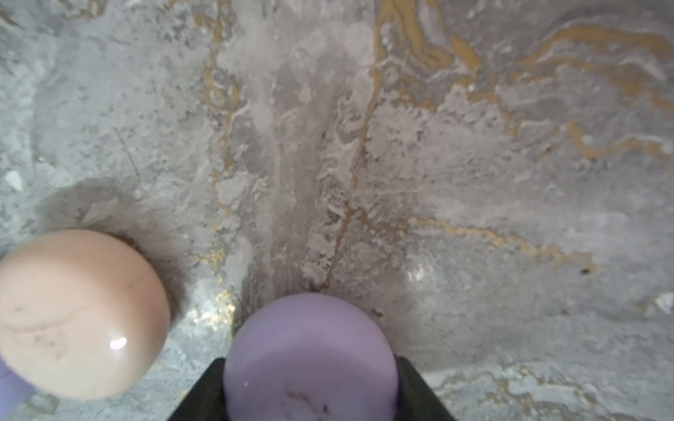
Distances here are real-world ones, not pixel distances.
Length of the straight line joining pixel 625,164 and pixel 322,233?
82 millimeters
Checking: how far is pixel 156,13 from my camera right now?
69 millimeters
Pick the nearer of pixel 641,345 and pixel 324,140.
pixel 324,140
